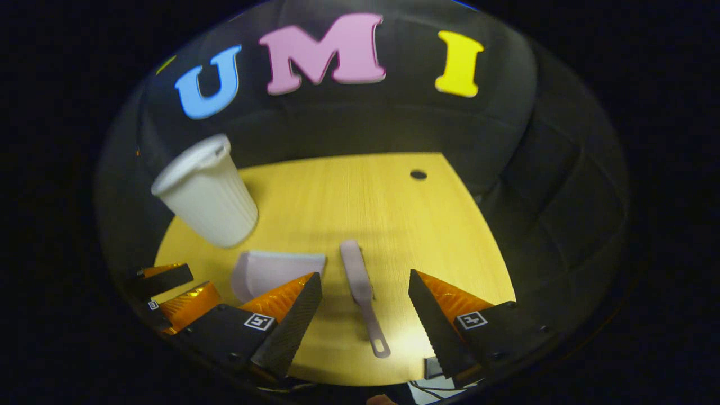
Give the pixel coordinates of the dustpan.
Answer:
[270, 270]

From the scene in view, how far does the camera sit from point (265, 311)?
3.02 inches

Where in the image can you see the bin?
(205, 191)

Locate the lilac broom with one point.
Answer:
(360, 287)

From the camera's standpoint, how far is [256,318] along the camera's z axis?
0.203ft
